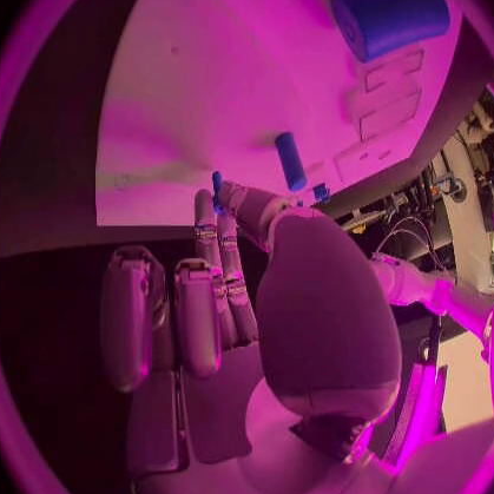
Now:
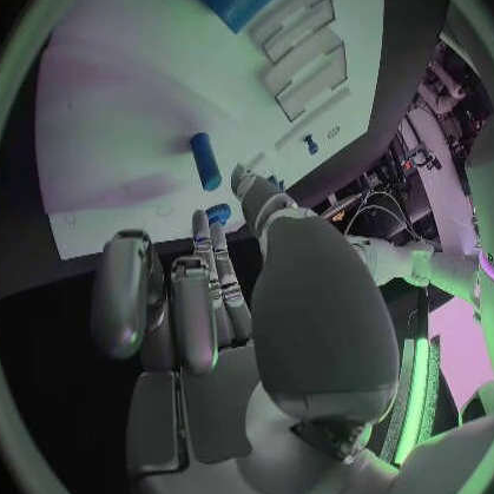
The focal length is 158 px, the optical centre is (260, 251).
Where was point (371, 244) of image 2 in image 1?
[401, 266]
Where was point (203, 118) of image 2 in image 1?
[290, 117]
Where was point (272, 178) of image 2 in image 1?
[323, 185]
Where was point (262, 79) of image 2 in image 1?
[345, 99]
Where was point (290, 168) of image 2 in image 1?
[339, 178]
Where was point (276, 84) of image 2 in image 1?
[362, 108]
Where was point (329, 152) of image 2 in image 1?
[374, 170]
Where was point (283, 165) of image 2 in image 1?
[334, 175]
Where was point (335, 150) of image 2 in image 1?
[379, 168]
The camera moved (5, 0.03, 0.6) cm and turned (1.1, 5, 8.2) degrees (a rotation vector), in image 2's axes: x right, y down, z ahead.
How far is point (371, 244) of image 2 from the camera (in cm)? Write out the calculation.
In image 1: (401, 266)
Lens distortion: too large to triangulate
Depth ≈ 36.0 cm
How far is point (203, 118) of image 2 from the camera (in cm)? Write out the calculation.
In image 1: (290, 117)
Lens distortion: too large to triangulate
Depth ≈ 10.9 cm
